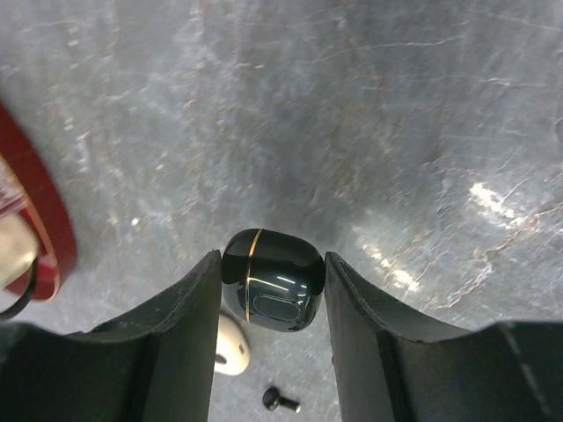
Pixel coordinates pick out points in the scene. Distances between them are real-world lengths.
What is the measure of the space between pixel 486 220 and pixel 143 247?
22.4cm

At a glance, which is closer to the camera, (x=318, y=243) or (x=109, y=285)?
(x=318, y=243)

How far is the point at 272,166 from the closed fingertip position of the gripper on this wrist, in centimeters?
4.6

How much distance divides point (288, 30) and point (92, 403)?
129 mm

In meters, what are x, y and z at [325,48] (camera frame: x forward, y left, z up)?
(0.127, -0.017, 0.061)

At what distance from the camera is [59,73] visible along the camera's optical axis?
0.650ft

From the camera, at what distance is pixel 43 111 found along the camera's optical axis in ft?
0.737

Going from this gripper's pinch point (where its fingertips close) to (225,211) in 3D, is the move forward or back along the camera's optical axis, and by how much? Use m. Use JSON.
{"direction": "forward", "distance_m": 0.048}

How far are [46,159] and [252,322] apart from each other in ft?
0.693

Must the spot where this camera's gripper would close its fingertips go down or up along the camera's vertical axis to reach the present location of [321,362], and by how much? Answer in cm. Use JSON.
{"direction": "down", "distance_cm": 8.3}

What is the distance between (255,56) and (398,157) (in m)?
0.071

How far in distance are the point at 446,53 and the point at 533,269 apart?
3.62 inches

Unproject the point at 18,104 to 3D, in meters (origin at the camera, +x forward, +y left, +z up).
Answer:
(0.233, 0.180, 0.074)

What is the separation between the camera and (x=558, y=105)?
10.5cm

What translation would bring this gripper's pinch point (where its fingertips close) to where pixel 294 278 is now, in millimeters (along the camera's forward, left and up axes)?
(-13, -8, -6)

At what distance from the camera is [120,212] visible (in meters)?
0.247

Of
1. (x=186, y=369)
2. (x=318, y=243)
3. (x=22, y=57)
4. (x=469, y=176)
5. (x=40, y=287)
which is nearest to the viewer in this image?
(x=186, y=369)

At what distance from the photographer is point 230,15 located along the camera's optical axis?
13.6 centimetres

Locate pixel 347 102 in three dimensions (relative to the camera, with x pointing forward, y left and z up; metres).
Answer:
(0.134, -0.027, 0.043)

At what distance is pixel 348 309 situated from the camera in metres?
0.095

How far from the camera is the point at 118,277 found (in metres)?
0.305

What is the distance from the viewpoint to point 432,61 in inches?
4.48

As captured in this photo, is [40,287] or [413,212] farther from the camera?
[40,287]

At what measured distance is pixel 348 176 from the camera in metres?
0.151

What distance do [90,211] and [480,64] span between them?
26.9cm

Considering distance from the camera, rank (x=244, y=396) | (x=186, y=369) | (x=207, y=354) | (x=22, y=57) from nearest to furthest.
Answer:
(x=186, y=369) → (x=207, y=354) → (x=22, y=57) → (x=244, y=396)

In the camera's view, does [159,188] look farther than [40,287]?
No
